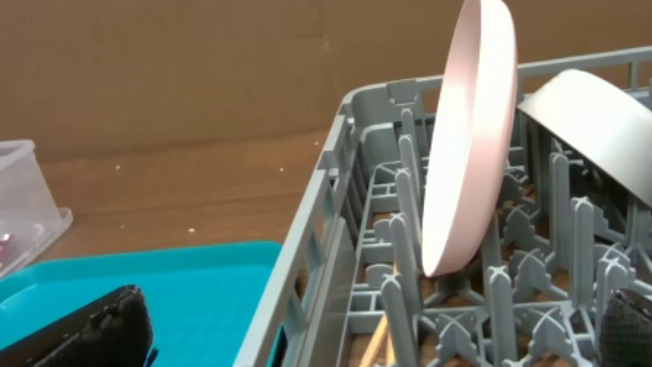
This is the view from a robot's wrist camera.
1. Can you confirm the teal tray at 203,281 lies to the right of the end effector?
no
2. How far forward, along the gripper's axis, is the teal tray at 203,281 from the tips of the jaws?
Estimated 243 millimeters.
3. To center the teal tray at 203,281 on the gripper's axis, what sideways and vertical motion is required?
The gripper should go 145 millimeters left and 207 millimeters down.
